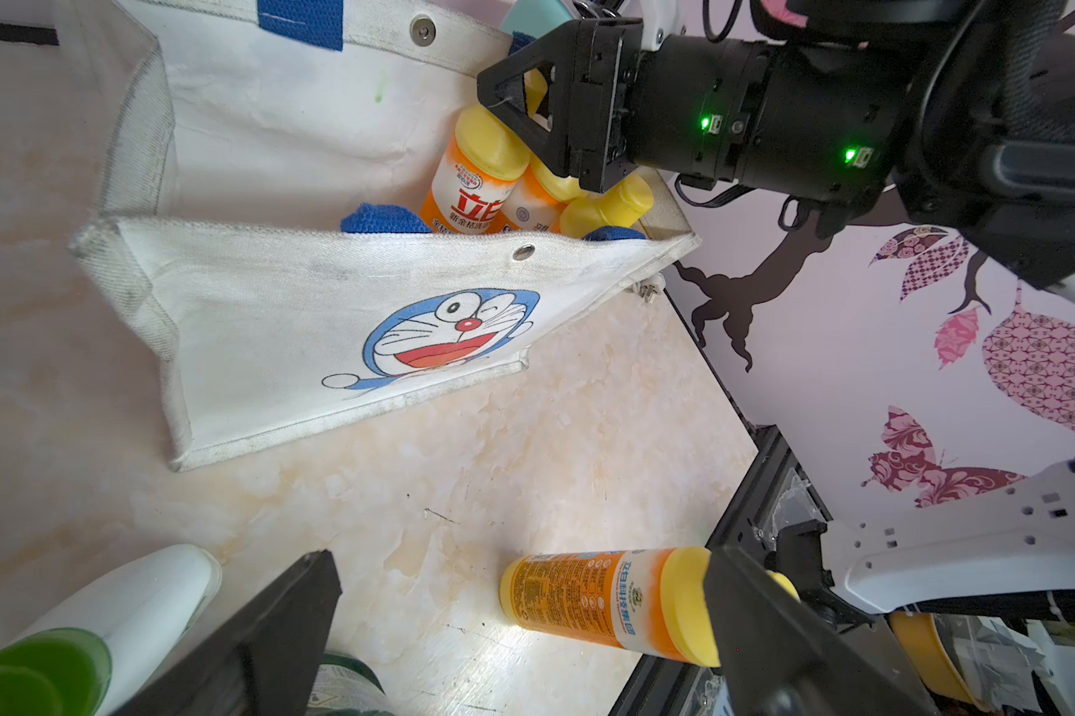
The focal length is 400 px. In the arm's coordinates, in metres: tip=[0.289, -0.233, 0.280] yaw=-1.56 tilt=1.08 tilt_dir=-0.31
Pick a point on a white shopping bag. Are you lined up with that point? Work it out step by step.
White shopping bag: at (318, 327)
Spot straight below the gripper: (330, 590)
Gap right in the image ≈ -0.053 m
Gap up in the image ≈ 0.101 m
Image right, in the arm's axes = (cos(yaw), sin(yaw)) = (cos(-1.56), sin(-1.56)) = (0.011, -1.000)
Image up, in the arm's axes = (-sin(yaw), cos(yaw)) = (1.000, 0.011)
Move = gap right × image right + gap up × image up = -0.053 × (0.011, -1.000) + 0.101 × (1.000, 0.011) = (0.100, 0.054) m
Target = tip + move = (0.289, -0.233) + (0.100, 0.054) = (0.389, -0.179) m
Length of the move = √(0.100² + 0.054²) = 0.114 m
Lined up (within 0.02 m)? 0.114 ≥ 0.02, so no
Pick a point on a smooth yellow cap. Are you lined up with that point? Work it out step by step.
Smooth yellow cap: at (491, 146)
Spot straight below the gripper: (330, 590)
Gap right in the image ≈ 0.016 m
Gap up in the image ≈ 0.232 m
Image right, in the arm's axes = (cos(yaw), sin(yaw)) = (cos(-1.56), sin(-1.56)) = (0.011, -1.000)
Image up, in the arm's axes = (-sin(yaw), cos(yaw)) = (1.000, 0.011)
Move = gap right × image right + gap up × image up = 0.016 × (0.011, -1.000) + 0.232 × (1.000, 0.011) = (0.232, -0.013) m
Target = tip + move = (0.289, -0.233) + (0.232, -0.013) = (0.521, -0.246) m
Length of the move = √(0.232² + (-0.013)²) = 0.232 m
Lined up (within 0.02 m)? 0.232 ≥ 0.02, so no
